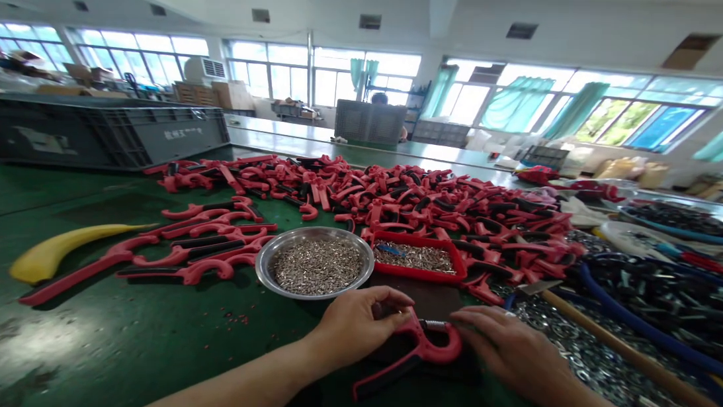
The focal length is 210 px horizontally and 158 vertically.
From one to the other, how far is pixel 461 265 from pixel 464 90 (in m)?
6.344

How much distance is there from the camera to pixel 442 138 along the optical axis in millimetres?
5238

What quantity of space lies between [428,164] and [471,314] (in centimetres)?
575.1

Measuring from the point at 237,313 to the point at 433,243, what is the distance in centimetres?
37.3

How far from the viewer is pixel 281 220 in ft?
1.679

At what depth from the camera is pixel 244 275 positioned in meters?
0.337

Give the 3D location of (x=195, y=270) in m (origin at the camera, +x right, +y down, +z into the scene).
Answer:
(-0.247, 0.132, 0.304)

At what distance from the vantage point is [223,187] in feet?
2.120

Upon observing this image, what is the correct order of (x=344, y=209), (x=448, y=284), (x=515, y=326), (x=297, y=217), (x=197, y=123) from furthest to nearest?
(x=197, y=123) → (x=344, y=209) → (x=297, y=217) → (x=448, y=284) → (x=515, y=326)

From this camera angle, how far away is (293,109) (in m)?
5.708

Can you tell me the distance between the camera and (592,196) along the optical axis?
96.5 cm

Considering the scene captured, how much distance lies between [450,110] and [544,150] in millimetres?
2602

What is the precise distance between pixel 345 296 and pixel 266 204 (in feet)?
1.486

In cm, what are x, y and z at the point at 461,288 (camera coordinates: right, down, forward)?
(18.1, 20.4, 36.2)

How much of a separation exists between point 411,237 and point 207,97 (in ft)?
23.513

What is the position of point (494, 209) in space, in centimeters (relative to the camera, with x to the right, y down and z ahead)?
(40.8, 2.4, 62.7)

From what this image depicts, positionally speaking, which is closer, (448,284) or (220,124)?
(448,284)

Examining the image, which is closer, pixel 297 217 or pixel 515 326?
pixel 515 326

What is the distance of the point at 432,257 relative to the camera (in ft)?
1.369

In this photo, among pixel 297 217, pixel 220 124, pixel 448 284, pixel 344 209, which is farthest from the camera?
pixel 220 124

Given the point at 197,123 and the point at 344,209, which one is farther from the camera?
the point at 197,123

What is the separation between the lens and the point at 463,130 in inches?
211.34

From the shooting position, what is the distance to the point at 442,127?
5.130 meters
